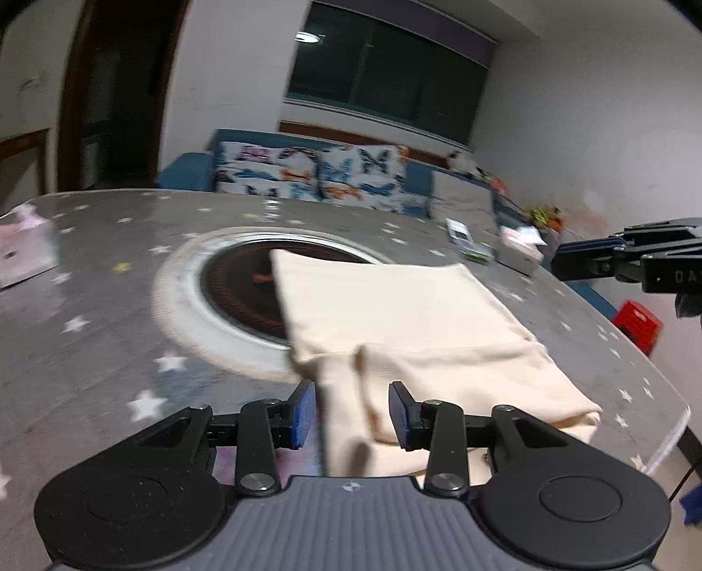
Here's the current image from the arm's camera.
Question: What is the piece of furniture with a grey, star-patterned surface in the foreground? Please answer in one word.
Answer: Table

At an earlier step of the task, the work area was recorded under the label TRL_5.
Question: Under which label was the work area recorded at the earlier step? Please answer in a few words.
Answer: The label TRL_5

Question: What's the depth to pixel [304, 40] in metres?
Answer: Approximately 2.080 m.

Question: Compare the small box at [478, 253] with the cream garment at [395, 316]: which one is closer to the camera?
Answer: The cream garment.

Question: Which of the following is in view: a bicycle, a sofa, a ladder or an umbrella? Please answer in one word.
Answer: Sofa

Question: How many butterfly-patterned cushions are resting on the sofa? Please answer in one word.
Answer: Two

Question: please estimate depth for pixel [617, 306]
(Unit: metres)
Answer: Approximately 1.696 m.

